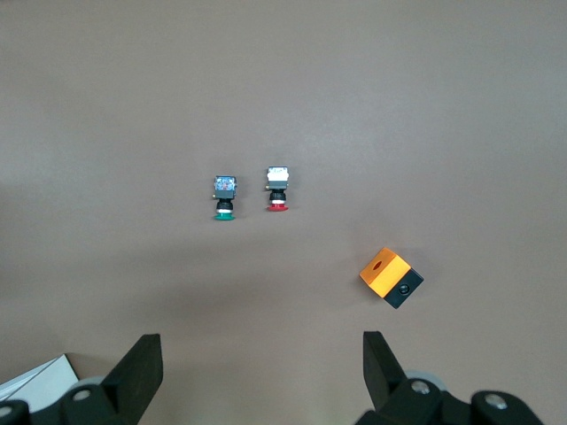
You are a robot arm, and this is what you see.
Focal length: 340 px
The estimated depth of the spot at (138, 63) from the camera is 24 inches.
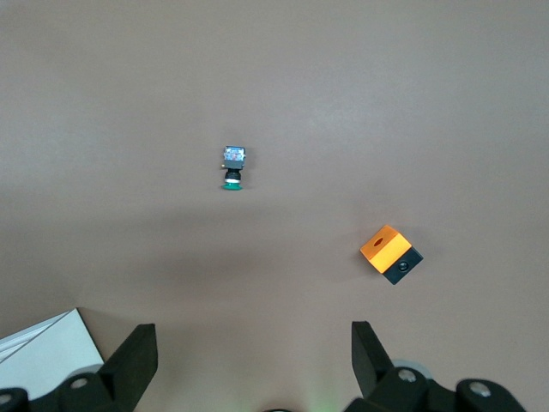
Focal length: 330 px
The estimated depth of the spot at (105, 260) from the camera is 26 inches.
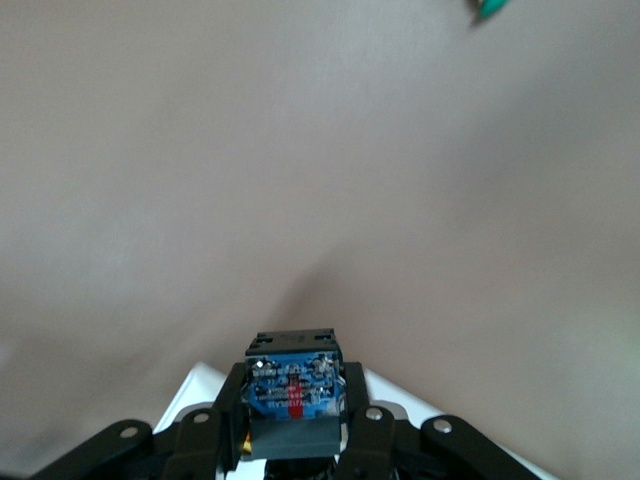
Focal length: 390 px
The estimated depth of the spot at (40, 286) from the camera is 17 inches.
